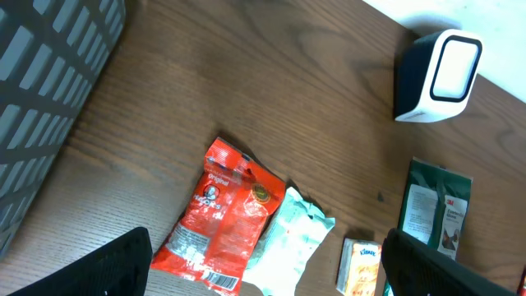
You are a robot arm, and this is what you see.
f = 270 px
Input: In the approach direction, what's the distance between the fingertips and the red stick packet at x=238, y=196, in m?
Output: 0.182 meters
Input: What's the sideways correction so the jaws line up with the red stick packet, in m?
Output: left by 0.030 meters
